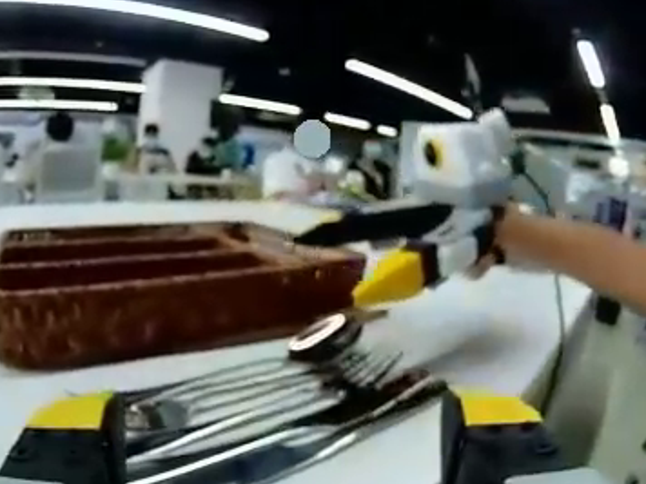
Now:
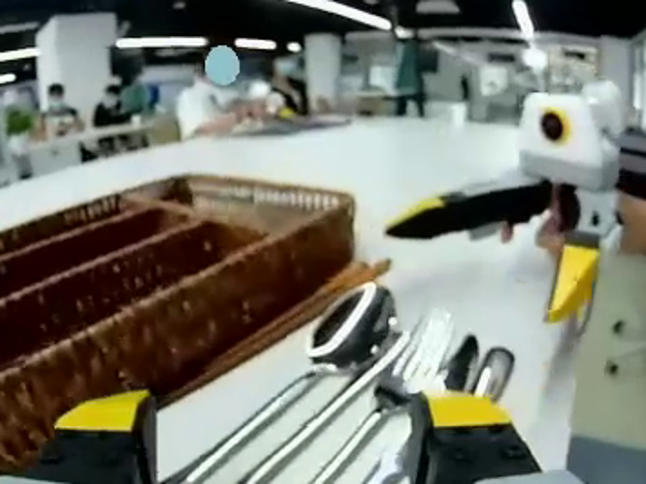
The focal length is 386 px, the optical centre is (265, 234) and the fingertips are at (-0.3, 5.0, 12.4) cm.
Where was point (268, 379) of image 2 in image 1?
[254, 354]
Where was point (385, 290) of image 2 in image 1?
[358, 316]
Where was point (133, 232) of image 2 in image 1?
[188, 247]
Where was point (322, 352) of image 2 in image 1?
[299, 347]
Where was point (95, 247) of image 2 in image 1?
[156, 249]
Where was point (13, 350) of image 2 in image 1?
[79, 281]
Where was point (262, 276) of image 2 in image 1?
[271, 290]
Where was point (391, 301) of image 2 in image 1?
[358, 328]
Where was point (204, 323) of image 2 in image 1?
[220, 309]
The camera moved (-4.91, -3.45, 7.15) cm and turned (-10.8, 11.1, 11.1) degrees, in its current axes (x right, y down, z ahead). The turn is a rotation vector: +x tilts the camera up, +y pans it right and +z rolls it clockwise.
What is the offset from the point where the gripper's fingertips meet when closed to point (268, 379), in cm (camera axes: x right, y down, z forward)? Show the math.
Match in image 1: (254, 354)
Lens distortion: small
With the camera's turn undone = (254, 354) rotated by (10.8, -11.1, -11.1) degrees = (196, 287)
Disparity in y = 287 - 379 = -92 px
Pixels from centre = 287 - 234 = 53 px
Depth = (focal length × move down - pixels from centre × move ahead) / disparity = (386 × (-3.45) - 53 × 7.15) / (-92) = (-1331.7 - 378.95) / (-92) = -1710.65 / (-92) = 18.6 cm
Right of the camera ≈ 0.1 cm
Down from the camera ≈ 7.3 cm
From the fingertips = (right, down, depth) - fingertips = (0.1, 7.3, 18.6) - (-0.3, 5.0, 12.4) = (0.4, 2.3, 6.2) cm
If I closed now, would that point be between the fingertips? no
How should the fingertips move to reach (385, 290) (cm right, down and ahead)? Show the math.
Match in image 1: (358, 316)
Lens distortion: small
With the camera's turn undone = (358, 316) rotated by (10.8, -11.1, -11.1) degrees = (287, 230)
Disparity in x = 287 - 385 = -98 px
Pixels from centre = 287 - 265 = 22 px
Depth = (focal length × move right - pixels from centre × move ahead) / disparity = (386 × (-4.91) - 22 × 7.15) / (-98) = (-1895.26 - 157.3) / (-98) = -2052.56 / (-98) = 20.9 cm
Right of the camera ≈ 6.8 cm
Down from the camera ≈ 3.2 cm
From the fingertips = (right, down, depth) - fingertips = (6.8, 3.2, 20.9) - (-0.3, 5.0, 12.4) = (7.1, -1.8, 8.5) cm
If I closed now, would that point be between the fingertips? no
